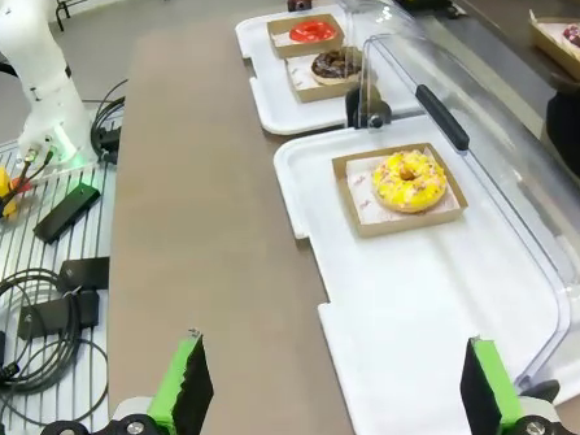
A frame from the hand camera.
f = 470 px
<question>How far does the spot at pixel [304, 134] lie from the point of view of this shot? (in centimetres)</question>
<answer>I'd estimate 71.6 cm.</answer>
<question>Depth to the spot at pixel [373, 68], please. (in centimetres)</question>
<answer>The camera is 60.0 cm from the spot at pixel [373, 68].</answer>
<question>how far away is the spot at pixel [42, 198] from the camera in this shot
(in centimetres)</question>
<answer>Estimated at 92.3 cm.</answer>
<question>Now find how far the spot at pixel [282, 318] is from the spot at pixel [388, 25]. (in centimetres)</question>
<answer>I get 40.2 cm.</answer>
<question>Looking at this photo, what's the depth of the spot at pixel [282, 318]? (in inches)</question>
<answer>It's roughly 19.7 in from the lens.</answer>
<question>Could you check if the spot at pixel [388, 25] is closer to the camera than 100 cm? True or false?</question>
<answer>True.</answer>
